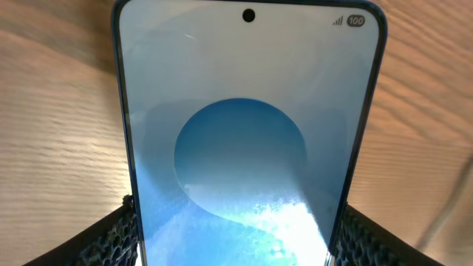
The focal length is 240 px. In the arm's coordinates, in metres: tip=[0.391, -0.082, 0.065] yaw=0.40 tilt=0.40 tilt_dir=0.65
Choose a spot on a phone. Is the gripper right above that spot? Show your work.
Phone: at (248, 73)
Where the gripper would land: (235, 218)
Error right in the picture ≈ 0.000 m
Error up in the picture ≈ 0.057 m
Picture right, in the arm's axes = (cos(yaw), sin(yaw)) = (cos(0.40), sin(0.40)) = (0.921, 0.389)
Picture up, in the arm's axes = (-sin(yaw), cos(yaw)) = (-0.389, 0.921)
Move = error right · picture right + error up · picture up = 0.000 · (0.921, 0.389) + 0.057 · (-0.389, 0.921) = (-0.022, 0.052) m
Target = tip + move = (0.391, -0.082) + (-0.022, 0.052) = (0.369, -0.030) m
Distance to move = √((-0.022)² + 0.052²) = 0.056 m
Lined up (within 0.02 m)? 0.056 ≥ 0.02, so no
